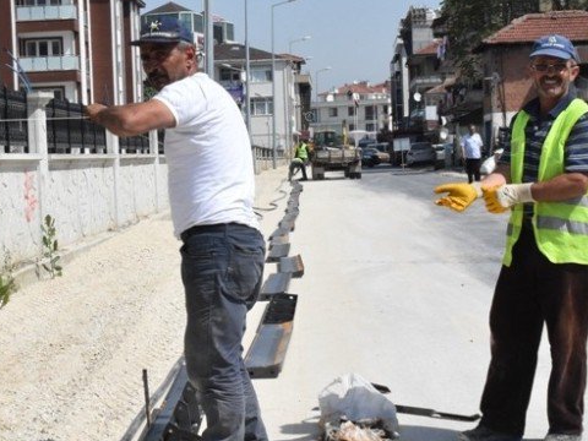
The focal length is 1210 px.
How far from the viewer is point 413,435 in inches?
254

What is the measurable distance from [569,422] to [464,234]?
13902 mm

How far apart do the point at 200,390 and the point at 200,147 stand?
1.01 m

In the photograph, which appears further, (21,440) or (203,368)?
(21,440)

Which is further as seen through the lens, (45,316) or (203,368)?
(45,316)

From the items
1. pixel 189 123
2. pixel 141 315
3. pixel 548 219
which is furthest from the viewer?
pixel 141 315

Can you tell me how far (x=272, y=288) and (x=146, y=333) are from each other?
9.08 feet

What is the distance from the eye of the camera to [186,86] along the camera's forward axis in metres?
4.86

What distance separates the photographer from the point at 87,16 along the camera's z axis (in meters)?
73.3

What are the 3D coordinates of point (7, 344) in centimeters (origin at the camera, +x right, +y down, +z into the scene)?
(-225, 98, 940)

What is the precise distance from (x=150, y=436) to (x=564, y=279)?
84.8 inches

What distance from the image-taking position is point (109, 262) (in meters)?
15.2

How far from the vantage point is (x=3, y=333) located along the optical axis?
9.82 m

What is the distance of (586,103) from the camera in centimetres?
620

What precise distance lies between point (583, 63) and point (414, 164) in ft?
64.3

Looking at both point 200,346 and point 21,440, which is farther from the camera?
point 21,440

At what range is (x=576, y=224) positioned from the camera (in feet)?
19.9

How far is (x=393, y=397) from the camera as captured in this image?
290 inches

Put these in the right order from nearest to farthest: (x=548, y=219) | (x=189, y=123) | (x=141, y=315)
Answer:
(x=189, y=123)
(x=548, y=219)
(x=141, y=315)

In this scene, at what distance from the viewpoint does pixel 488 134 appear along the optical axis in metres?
71.2

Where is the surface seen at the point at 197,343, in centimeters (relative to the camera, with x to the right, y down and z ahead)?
(-40, 51, 497)

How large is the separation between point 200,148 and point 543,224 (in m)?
2.02

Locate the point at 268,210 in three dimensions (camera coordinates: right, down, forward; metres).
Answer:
(-0.62, -0.26, 29.59)
